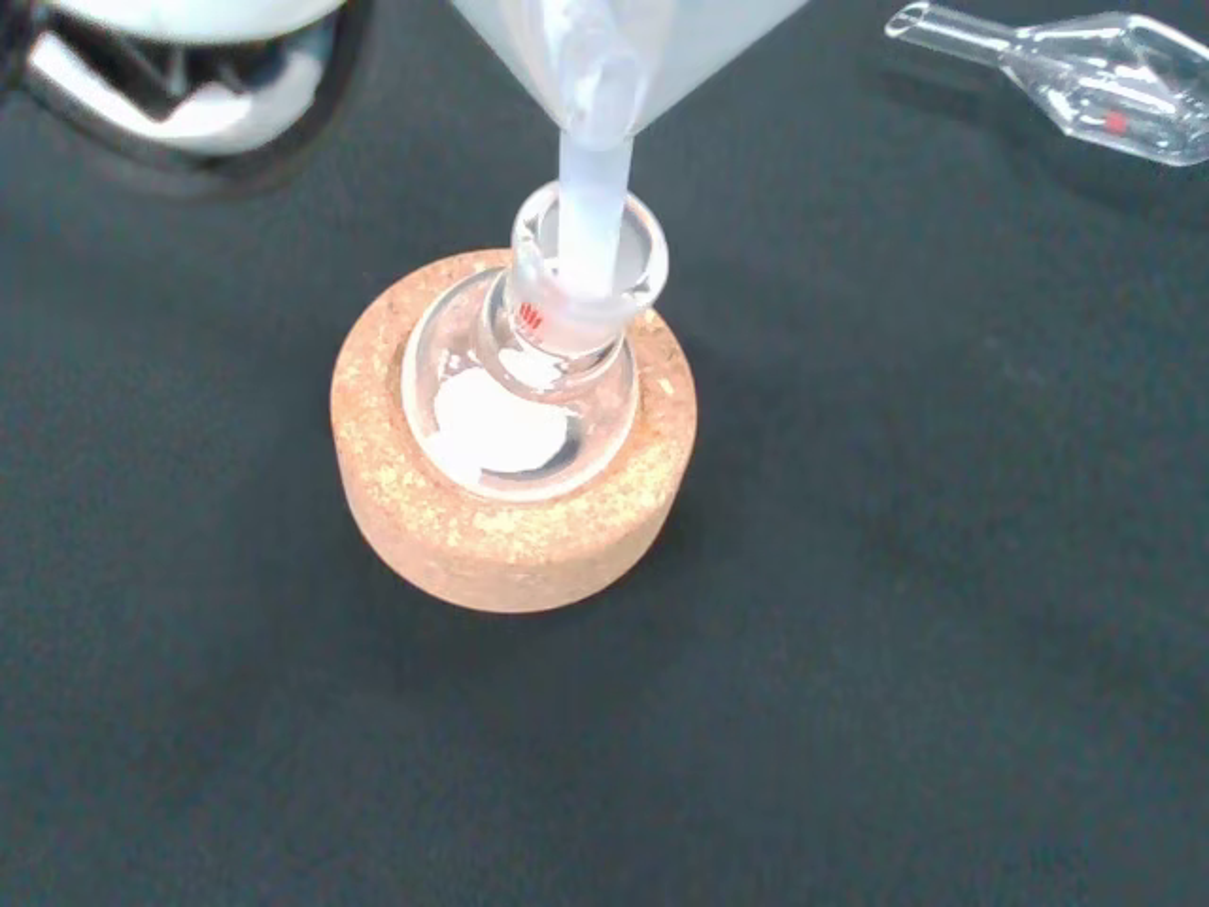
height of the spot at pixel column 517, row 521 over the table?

It's 27mm up.

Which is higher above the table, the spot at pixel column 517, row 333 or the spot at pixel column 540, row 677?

The spot at pixel column 517, row 333 is higher.

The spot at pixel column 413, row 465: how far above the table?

Its height is 28mm.

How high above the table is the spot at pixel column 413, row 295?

It's 27mm up.

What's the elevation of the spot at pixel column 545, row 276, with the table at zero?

Its height is 88mm.

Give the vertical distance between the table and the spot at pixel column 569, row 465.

Its height is 30mm.

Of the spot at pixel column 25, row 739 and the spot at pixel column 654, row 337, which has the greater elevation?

The spot at pixel column 654, row 337 is higher.

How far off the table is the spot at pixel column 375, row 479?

Its height is 26mm.

